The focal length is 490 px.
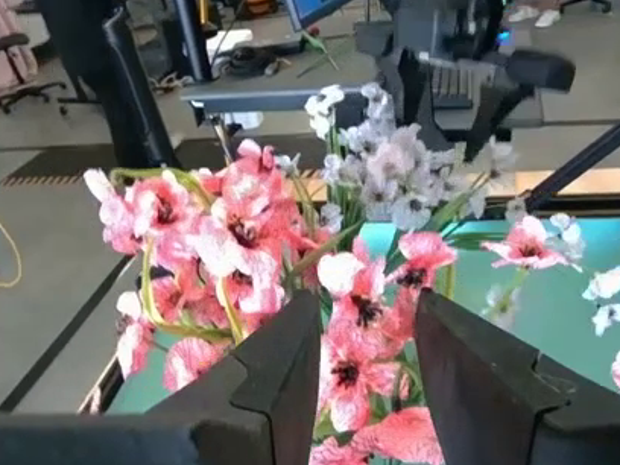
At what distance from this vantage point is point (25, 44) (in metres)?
4.775

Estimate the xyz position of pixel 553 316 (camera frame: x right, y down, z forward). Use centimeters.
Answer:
(30.6, 10.6, 60.6)

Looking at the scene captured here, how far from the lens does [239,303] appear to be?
18.7 centimetres

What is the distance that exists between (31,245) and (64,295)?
0.594m

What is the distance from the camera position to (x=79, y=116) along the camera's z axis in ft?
13.825

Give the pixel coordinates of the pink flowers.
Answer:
(231, 230)

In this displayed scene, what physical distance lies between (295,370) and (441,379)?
30 mm

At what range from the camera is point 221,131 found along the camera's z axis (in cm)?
127.6

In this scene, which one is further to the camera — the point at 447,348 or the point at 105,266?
the point at 105,266

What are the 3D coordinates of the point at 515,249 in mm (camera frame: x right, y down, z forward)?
(85, 7, 199)

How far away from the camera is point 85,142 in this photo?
3.745 meters

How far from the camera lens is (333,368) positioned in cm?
16.2

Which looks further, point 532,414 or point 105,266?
point 105,266

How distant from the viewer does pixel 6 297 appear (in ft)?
7.716

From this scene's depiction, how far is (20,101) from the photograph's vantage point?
486.7 centimetres

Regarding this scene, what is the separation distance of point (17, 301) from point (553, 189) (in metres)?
2.379

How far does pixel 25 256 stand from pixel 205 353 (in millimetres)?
2821

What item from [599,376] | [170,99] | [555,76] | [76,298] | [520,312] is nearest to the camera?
[555,76]
